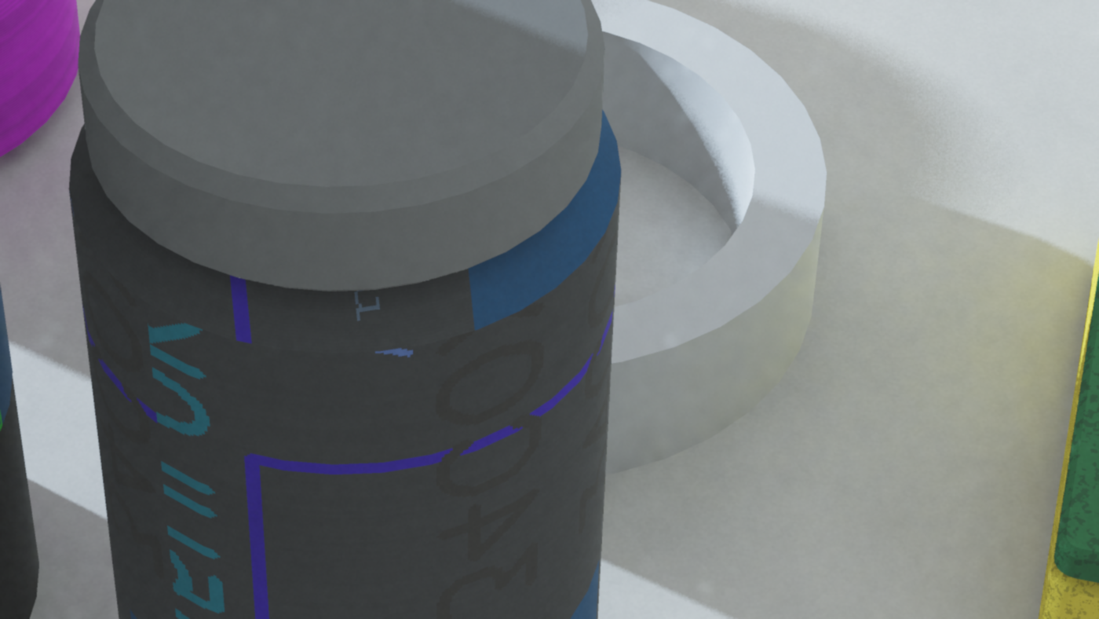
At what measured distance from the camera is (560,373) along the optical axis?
0.34 m

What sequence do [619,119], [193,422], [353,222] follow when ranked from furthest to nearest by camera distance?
[619,119]
[193,422]
[353,222]

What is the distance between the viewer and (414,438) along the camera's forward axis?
1.073 ft

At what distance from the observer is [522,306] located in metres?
0.32

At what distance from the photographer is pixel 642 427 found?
0.45 m

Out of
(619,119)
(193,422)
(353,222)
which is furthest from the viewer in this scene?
(619,119)

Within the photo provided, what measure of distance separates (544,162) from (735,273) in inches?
5.38

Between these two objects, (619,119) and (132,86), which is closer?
(132,86)

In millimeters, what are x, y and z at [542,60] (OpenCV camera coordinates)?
(-1, -28, 323)

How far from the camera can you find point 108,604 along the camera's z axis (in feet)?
1.40

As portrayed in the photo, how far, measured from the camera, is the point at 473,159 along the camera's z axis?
1.017ft

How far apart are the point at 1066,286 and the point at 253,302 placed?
20.6 centimetres

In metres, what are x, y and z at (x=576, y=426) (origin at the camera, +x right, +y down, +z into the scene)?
(0.003, 0.014, 0.346)

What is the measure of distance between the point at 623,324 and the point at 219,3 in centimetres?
12.6

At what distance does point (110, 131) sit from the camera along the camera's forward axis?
0.32 meters

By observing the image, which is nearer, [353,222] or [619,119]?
[353,222]

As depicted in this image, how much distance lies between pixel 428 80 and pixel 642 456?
14.1 cm

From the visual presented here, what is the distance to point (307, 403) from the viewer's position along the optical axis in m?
0.32

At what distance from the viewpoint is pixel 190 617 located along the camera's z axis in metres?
0.35

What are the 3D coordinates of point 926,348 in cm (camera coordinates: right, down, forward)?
(6.2, 0.6, 47.2)

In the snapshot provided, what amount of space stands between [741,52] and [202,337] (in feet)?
0.63
